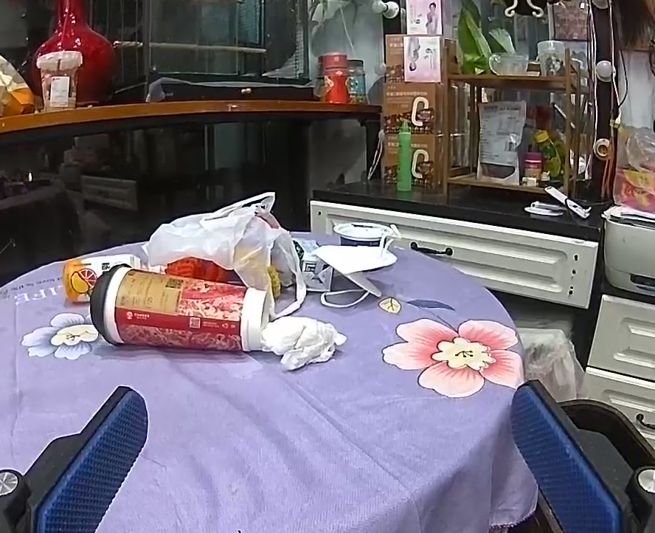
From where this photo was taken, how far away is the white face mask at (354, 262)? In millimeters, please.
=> 561 mm
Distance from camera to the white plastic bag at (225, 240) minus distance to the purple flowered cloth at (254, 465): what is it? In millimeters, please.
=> 207 mm
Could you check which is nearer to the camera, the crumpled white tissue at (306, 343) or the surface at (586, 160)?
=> the crumpled white tissue at (306, 343)
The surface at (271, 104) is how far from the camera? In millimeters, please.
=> 1119 mm
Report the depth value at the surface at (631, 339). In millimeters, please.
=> 816 mm
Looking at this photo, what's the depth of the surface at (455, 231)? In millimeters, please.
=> 1032 mm
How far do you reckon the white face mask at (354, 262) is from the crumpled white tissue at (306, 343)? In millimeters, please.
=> 165 mm
